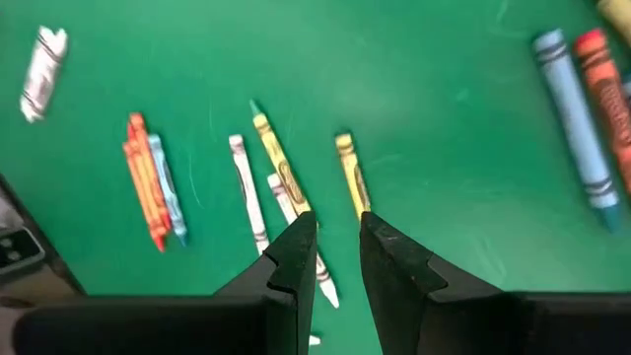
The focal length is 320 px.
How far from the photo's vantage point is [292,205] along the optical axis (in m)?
0.20

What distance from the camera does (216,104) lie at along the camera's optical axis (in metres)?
0.22

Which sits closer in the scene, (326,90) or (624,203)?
(624,203)

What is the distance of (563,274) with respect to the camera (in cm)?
15.0

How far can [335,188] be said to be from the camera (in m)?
0.19

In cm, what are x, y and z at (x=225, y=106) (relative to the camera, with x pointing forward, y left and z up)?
(21.6, 5.9, 4.7)

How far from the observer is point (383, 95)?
17.1 centimetres

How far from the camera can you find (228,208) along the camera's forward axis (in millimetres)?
231

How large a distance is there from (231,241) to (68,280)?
233 millimetres

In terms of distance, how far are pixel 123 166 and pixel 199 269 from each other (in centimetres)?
11.0

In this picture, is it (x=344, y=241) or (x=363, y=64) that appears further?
(x=344, y=241)

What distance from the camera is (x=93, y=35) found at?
0.847 ft

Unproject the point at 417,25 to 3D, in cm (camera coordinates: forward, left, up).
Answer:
(15.7, -5.2, 7.5)

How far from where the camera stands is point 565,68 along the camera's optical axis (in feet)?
0.43

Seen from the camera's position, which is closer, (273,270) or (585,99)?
(273,270)

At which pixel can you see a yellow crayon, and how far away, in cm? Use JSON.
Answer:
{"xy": [352, 177], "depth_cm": 18.1}

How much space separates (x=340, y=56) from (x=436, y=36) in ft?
0.16

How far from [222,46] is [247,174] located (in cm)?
8.4
